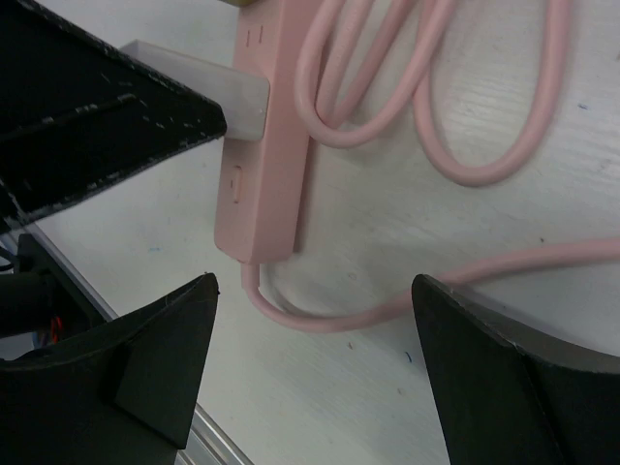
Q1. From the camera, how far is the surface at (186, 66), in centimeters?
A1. Somewhere near 14.6cm.

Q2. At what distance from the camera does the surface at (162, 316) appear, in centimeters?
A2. Estimated at 9.9cm.

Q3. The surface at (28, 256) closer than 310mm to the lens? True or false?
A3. False

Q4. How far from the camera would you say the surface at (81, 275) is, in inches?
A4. Its depth is about 15.1in.

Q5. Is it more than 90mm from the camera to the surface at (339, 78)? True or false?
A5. True

